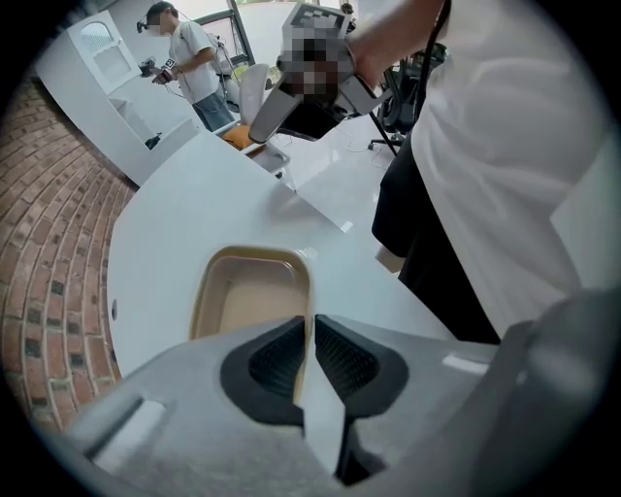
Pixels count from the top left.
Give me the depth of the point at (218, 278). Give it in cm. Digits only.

14.5

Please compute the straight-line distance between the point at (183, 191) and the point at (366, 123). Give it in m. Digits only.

2.324

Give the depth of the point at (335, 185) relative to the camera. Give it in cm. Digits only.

116.4

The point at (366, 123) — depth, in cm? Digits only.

159.8

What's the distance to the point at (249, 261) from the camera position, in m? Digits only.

0.145

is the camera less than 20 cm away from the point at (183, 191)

no

